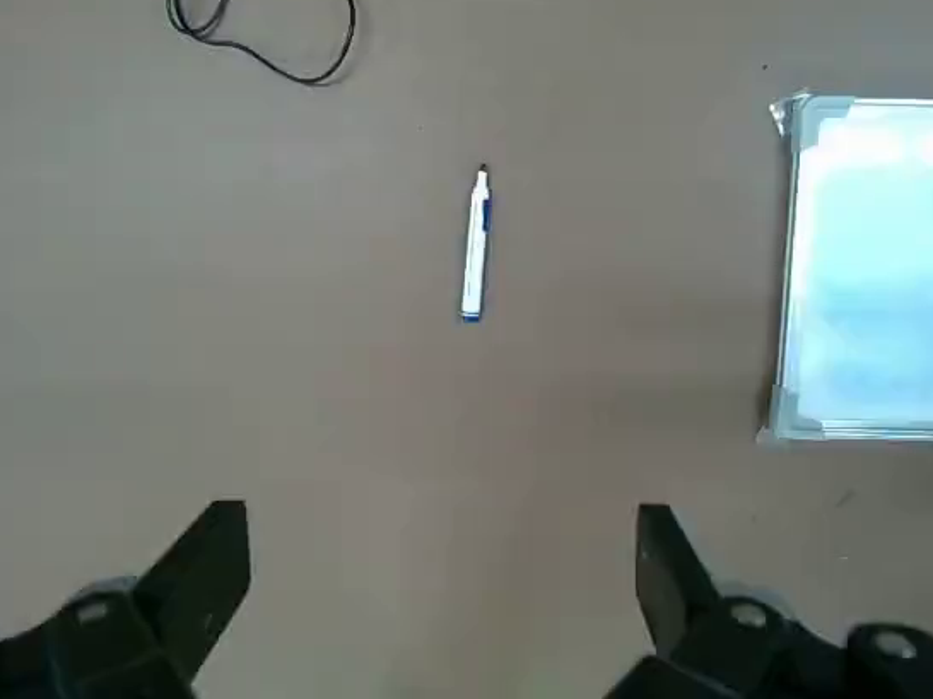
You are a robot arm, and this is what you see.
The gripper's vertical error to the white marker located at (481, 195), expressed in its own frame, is 8.5 cm up.
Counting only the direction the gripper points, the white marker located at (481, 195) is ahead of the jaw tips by 43.5 cm.
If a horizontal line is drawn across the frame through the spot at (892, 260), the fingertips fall below it.
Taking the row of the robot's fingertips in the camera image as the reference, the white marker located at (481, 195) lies above it.
